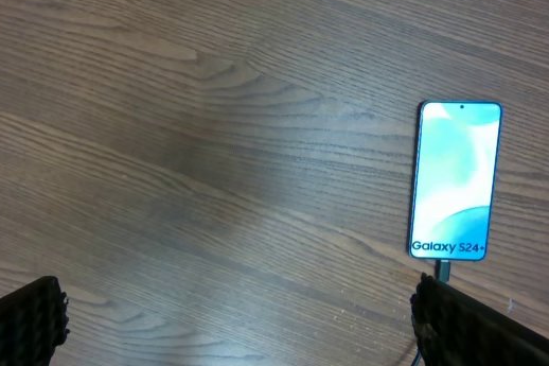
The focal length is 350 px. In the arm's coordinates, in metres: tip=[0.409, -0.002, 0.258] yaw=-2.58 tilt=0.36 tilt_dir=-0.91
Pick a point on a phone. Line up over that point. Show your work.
Phone: pixel (458, 132)
Spot straight below the gripper: (237, 184)
Gap right in the picture ≈ 0.213 m
Gap up in the picture ≈ 0.056 m
Picture right, in the arm's axes = (cos(yaw), sin(yaw)) = (cos(-2.58), sin(-2.58)) = (-0.846, -0.533)
Picture up, in the arm's axes = (-sin(yaw), cos(yaw)) = (0.533, -0.846)
Move = gap right × picture right + gap up × picture up = 0.213 × (-0.846, -0.533) + 0.056 × (0.533, -0.846) = (-0.150, -0.161) m
Goal = tip + move = (0.409, -0.002) + (-0.150, -0.161) = (0.259, -0.163) m
Length of the move = √((-0.150)² + (-0.161)²) = 0.220 m
Lined up before the move (within 0.02 m)? 0.220 ≥ 0.02, so no
